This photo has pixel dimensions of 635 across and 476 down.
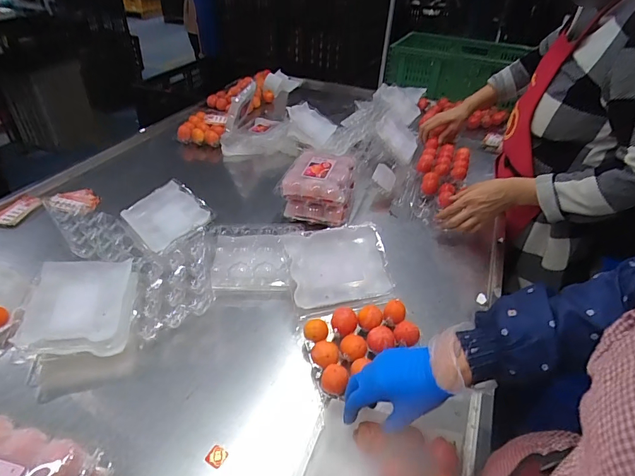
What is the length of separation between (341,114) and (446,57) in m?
0.510

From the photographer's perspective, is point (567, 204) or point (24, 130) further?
point (24, 130)

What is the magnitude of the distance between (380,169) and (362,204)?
0.118 meters

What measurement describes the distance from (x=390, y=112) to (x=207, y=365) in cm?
90.0

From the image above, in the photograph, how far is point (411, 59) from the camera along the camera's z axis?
146.4 centimetres

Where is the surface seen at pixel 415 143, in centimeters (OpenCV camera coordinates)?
(29.3, -28.1, 115.9)

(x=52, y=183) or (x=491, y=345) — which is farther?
(x=52, y=183)

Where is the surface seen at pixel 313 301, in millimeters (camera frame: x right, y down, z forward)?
(-7, 111, 680)

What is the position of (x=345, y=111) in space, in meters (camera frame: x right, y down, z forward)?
(0.101, -0.456, 1.402)

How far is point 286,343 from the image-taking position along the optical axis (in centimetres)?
66.4

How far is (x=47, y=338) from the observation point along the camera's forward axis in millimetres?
571

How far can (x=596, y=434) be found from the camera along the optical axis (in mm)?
218

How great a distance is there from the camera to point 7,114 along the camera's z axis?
212.6 cm

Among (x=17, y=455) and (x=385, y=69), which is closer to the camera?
(x=17, y=455)

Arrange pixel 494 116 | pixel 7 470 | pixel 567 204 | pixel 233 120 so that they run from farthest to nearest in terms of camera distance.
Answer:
pixel 494 116 → pixel 233 120 → pixel 567 204 → pixel 7 470

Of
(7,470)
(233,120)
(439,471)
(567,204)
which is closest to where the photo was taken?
(7,470)

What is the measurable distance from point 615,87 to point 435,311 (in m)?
0.483

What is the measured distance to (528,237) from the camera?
890mm

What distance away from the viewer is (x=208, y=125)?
1.128 metres

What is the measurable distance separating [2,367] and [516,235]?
3.317 ft

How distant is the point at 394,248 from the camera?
2.818 ft

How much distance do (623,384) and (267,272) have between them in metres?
0.583

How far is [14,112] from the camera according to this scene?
214.3 centimetres
